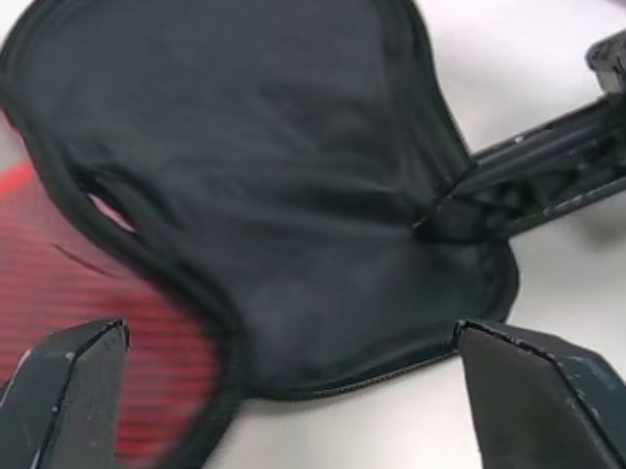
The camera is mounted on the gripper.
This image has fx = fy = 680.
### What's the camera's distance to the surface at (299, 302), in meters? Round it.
0.22 m

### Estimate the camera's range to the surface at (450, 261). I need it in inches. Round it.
10 in

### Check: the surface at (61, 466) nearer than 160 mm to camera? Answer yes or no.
yes

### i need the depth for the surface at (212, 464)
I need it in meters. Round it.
0.18 m

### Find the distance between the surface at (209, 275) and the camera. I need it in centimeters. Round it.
22 cm

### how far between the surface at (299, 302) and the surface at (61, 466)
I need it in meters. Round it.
0.16 m

